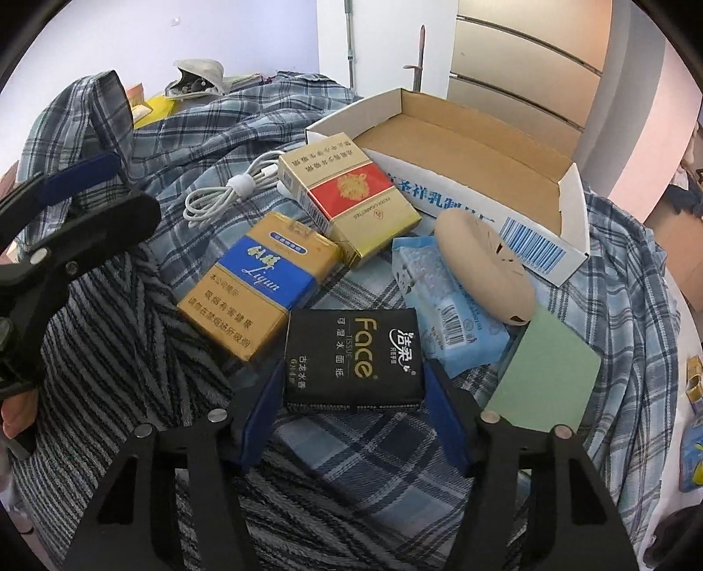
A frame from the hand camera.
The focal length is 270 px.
more remote of pixel (x=140, y=417) and pixel (x=386, y=248) ... Pixel (x=386, y=248)
more remote of the pale blue tissue pack at (x=440, y=308) and pixel (x=291, y=110) ... Pixel (x=291, y=110)
more remote of pixel (x=363, y=77) and pixel (x=372, y=355) ... Pixel (x=363, y=77)
depth to pixel (x=451, y=369) ... 12 cm
